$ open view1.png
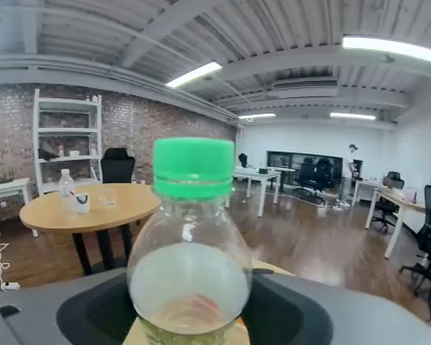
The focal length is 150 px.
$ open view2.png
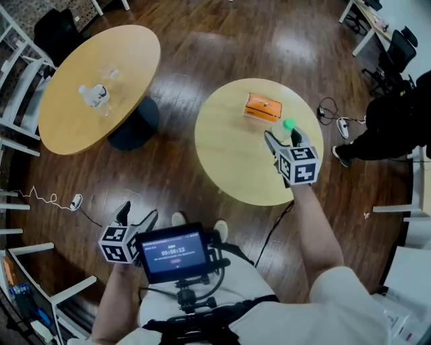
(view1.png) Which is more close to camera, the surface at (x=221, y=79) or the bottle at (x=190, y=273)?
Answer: Should be the bottle at (x=190, y=273).
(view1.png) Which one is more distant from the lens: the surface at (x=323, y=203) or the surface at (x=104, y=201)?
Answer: The surface at (x=323, y=203) is farther.
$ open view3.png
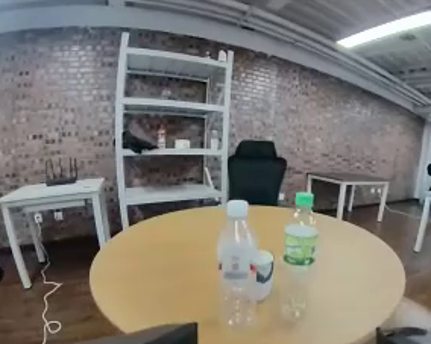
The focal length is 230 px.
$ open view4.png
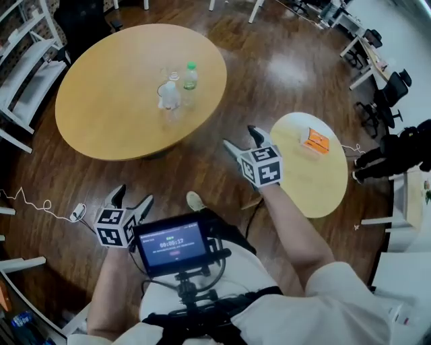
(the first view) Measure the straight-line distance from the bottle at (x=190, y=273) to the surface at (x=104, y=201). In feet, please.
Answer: Best guess: 3.1 ft.
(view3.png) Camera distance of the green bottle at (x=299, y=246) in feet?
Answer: Close to 1.1 ft.
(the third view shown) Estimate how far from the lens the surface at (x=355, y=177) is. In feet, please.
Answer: 10.2 ft, roughly.
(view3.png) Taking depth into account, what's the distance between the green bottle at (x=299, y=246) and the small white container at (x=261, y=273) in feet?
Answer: Straight line: 0.4 ft.
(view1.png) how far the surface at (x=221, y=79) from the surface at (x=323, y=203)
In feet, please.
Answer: Straight line: 13.0 ft.
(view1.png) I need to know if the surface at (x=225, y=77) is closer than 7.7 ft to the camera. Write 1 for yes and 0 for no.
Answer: 0
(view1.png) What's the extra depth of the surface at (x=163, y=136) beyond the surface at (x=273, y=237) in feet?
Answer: Approximately 5.9 ft.
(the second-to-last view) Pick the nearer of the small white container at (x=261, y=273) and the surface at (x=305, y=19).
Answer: The small white container at (x=261, y=273) is the nearer one.
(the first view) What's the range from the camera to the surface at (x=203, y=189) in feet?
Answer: 0.2 ft.
